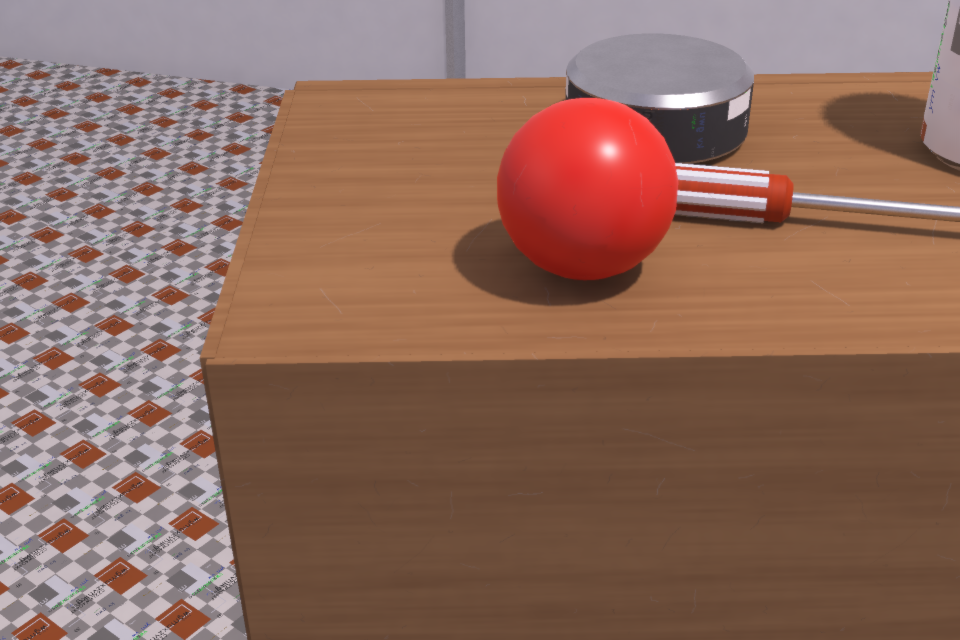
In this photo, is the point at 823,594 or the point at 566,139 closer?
the point at 566,139

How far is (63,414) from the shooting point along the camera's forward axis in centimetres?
272.2

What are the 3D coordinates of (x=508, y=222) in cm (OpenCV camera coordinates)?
(1.0, -3.5, 42.9)

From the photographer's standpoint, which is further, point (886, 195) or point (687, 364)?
point (886, 195)

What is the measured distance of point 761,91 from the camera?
60.1 centimetres

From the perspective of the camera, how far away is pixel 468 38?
13.219 feet

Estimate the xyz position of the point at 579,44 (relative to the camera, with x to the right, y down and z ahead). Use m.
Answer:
(0.329, -0.911, 3.923)

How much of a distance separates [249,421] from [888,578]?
0.254m

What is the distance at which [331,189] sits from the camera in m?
0.514

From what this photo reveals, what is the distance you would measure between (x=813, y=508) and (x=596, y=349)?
110 mm

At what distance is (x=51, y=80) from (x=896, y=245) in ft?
14.537

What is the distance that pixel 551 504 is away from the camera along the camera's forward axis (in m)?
0.441

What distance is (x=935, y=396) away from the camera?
1.366 feet

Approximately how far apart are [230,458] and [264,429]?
0.019 m

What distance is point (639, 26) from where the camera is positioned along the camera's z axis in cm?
383.1

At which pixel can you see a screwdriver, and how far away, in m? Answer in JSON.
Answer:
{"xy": [776, 198], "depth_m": 0.472}

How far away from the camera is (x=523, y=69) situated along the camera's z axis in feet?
13.221

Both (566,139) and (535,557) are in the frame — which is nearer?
(566,139)
